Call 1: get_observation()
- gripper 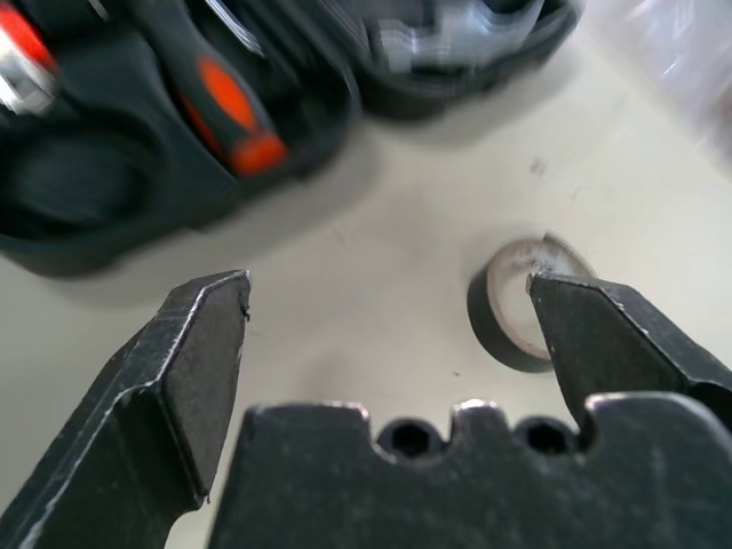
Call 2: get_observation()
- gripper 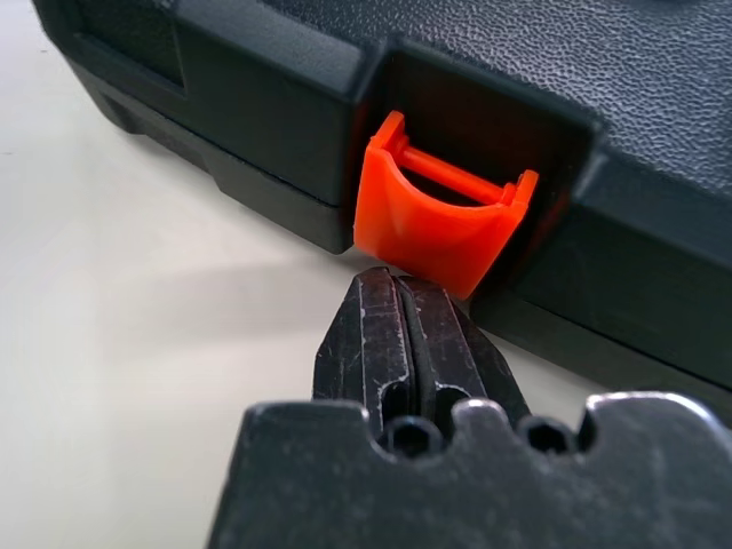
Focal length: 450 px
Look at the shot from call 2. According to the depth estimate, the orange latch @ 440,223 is 72mm from the camera.
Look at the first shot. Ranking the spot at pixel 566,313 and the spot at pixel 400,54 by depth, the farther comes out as the spot at pixel 400,54.
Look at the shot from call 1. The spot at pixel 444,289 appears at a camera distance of 181mm.
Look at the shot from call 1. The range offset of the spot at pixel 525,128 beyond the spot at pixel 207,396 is 153mm.
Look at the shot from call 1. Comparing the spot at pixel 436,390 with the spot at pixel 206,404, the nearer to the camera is the spot at pixel 206,404.
